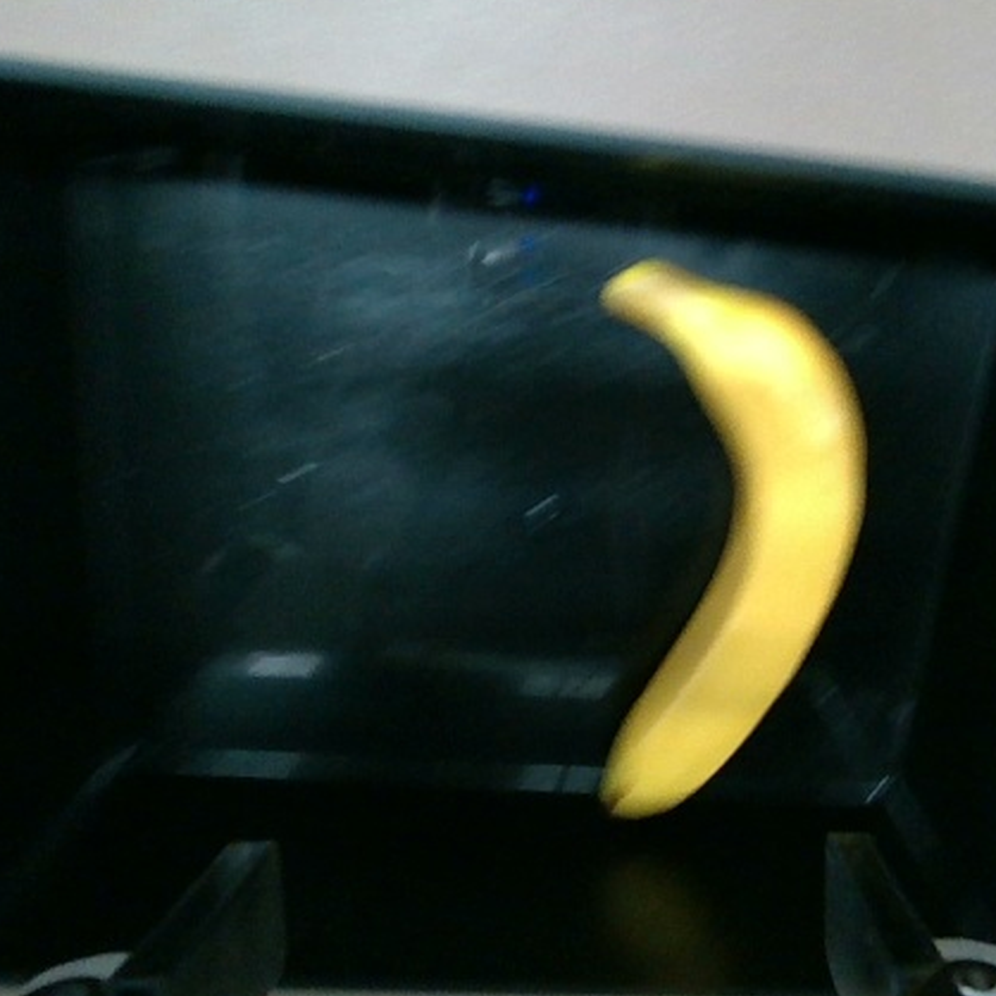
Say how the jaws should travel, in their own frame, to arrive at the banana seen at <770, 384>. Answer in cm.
Right 5.7cm / up 8.9cm / forward 12.5cm.

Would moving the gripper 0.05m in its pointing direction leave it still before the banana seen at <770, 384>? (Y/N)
Y.

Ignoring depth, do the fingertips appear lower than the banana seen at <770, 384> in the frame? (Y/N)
Y.

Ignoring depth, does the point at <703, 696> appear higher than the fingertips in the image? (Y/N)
Y.

